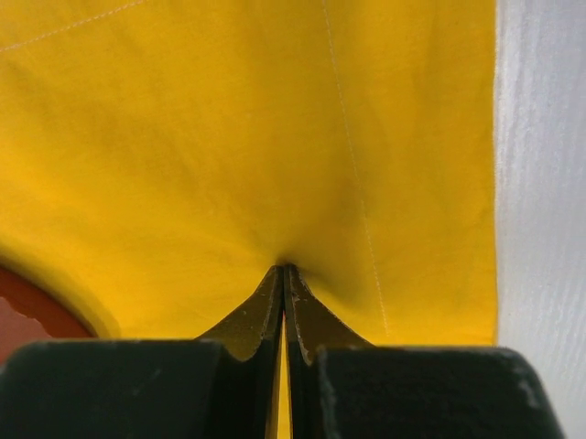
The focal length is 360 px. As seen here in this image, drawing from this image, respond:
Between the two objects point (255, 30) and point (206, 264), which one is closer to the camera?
point (255, 30)

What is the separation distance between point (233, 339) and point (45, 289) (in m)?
0.157

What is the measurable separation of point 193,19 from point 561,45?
9.9 centimetres

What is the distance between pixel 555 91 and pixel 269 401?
4.24 inches

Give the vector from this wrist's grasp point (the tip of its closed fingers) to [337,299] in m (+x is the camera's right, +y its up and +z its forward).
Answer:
(0.022, -0.012, 0.002)

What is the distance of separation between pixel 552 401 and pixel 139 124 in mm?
214

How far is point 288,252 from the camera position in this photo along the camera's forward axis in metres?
0.142

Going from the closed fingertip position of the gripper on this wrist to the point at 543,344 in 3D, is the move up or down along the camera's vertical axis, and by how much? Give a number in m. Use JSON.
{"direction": "down", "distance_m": 0.031}

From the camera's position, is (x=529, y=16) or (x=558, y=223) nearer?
(x=529, y=16)

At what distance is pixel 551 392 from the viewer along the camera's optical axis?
0.163m

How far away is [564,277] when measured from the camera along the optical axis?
5.08 inches

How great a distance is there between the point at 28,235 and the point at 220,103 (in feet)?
0.386

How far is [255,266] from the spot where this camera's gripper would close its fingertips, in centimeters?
1.2

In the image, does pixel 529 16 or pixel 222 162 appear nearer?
pixel 529 16

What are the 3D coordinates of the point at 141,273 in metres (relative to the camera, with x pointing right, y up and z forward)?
(-0.069, -0.024, 0.164)

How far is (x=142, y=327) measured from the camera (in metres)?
0.186

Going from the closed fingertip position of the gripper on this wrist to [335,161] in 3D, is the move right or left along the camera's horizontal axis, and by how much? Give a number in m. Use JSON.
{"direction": "right", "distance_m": 0.018}

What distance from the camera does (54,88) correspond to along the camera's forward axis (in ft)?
0.395

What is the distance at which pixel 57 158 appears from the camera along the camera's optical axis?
0.446 ft

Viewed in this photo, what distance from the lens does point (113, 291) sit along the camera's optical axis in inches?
6.86

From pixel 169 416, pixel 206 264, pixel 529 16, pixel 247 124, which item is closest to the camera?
pixel 169 416

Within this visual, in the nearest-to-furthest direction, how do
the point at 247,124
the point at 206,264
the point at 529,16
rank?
the point at 529,16 → the point at 247,124 → the point at 206,264

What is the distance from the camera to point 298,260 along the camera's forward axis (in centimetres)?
14.3

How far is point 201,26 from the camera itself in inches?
4.03

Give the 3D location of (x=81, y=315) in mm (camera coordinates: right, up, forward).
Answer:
(-113, -50, 190)

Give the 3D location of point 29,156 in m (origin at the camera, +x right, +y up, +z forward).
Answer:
(-0.102, 0.026, 0.138)

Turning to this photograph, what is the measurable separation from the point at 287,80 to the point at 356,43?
0.022 meters
